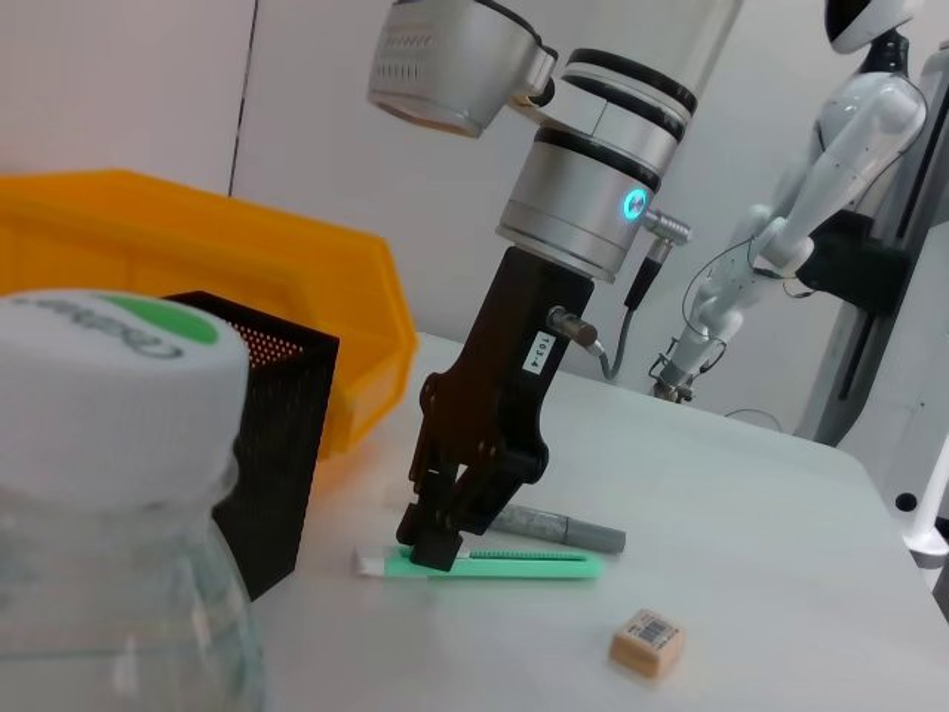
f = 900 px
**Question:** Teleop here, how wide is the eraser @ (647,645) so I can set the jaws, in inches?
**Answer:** 1.0

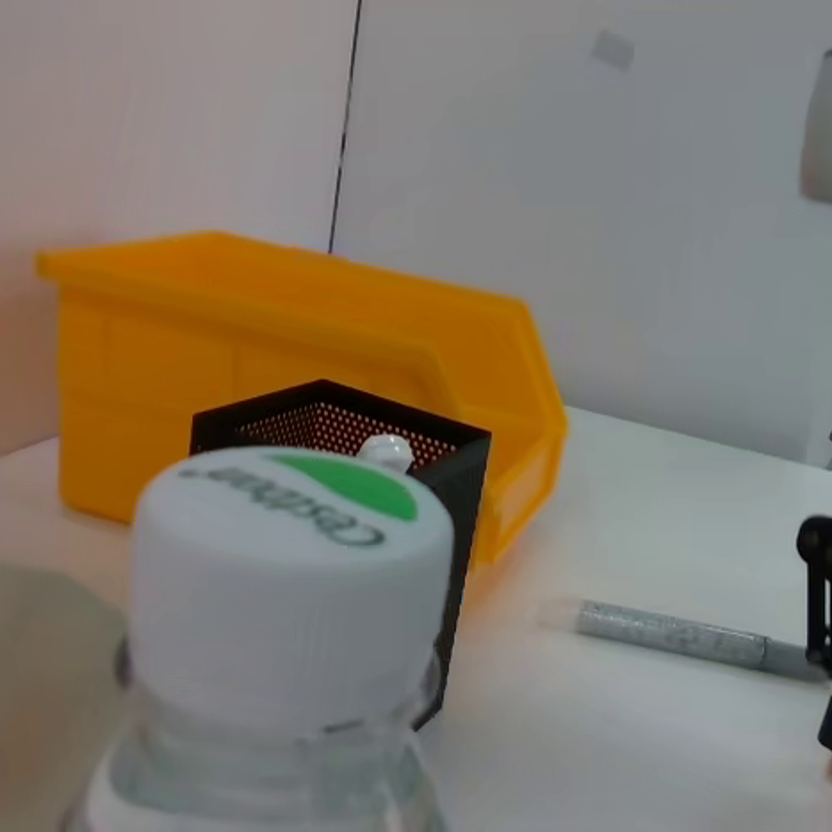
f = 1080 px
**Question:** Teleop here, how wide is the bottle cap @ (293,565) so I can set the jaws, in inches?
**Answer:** 1.2

